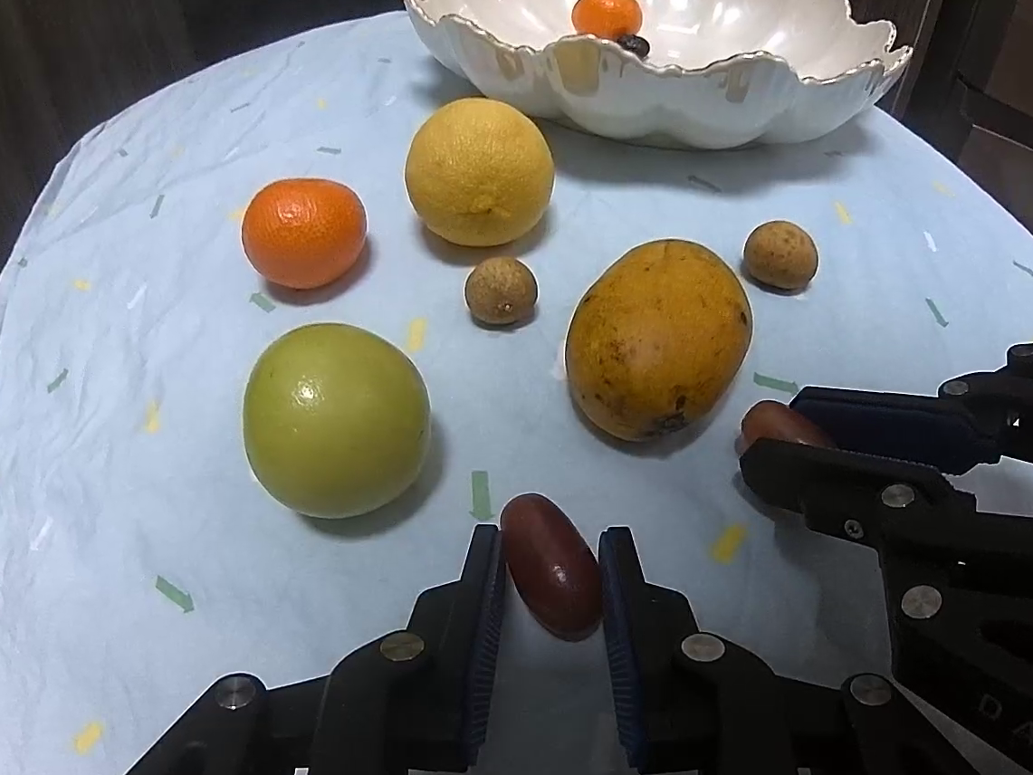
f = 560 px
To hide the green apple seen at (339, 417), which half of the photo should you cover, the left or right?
Left.
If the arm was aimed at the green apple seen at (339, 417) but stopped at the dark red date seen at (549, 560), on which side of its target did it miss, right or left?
Right.
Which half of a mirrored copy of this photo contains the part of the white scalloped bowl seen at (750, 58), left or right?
Left.
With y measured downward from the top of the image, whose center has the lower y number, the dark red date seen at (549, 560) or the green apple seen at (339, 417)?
The green apple.
